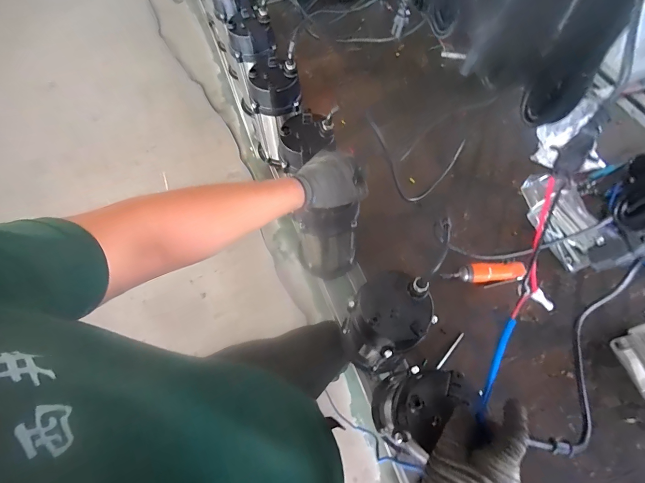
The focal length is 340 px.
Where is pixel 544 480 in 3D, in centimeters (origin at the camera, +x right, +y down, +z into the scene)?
(40.4, 43.6, 61.4)

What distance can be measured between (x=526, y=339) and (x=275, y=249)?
1162 millimetres

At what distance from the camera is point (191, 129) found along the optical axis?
2.281m

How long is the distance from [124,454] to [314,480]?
0.224m

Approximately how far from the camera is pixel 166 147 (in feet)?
7.850

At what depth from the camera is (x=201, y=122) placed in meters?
2.237

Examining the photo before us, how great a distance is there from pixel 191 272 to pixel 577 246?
1508 millimetres

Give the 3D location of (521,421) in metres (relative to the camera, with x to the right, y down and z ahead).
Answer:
(0.209, 0.189, 0.353)

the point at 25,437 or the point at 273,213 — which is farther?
the point at 273,213

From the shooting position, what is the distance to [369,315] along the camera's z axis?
1.731 ft

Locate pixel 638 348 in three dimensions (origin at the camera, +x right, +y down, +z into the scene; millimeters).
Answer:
(613, 209, 654)

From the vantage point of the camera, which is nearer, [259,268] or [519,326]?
[519,326]

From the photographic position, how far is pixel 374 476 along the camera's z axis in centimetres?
126.3

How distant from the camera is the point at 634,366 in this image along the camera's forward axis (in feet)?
2.189

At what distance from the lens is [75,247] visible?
1.017 ft

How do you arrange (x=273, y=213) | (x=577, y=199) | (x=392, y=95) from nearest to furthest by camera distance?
(x=273, y=213), (x=577, y=199), (x=392, y=95)

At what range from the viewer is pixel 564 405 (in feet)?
2.148

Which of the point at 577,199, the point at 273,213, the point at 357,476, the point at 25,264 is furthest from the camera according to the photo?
the point at 357,476

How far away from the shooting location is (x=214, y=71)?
2.159 m

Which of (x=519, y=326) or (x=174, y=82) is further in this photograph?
(x=174, y=82)

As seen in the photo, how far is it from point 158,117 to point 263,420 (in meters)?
2.422

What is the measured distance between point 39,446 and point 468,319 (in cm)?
72.8

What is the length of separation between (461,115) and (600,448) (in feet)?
2.755
